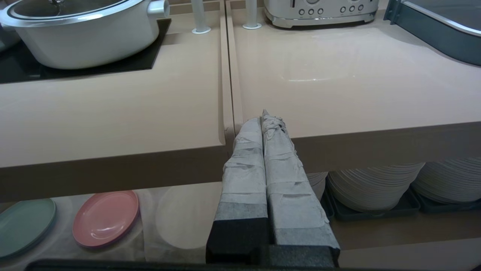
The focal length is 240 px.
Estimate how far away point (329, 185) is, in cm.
75.9
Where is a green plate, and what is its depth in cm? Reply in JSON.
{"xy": [24, 226], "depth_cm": 70.5}
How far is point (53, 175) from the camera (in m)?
0.36
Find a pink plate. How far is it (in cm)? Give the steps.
Position in the image: (105, 218)
Edge pixels: (73, 223), (137, 216)
Apparent span = sqrt((137 - 73)^2 + (223 - 216)^2) = 64 px
Real span: about 19.1 cm
Depth = focal length * real span / apparent span = 240 * 19.1 / 64 = 71.6 cm
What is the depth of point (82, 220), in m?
0.70
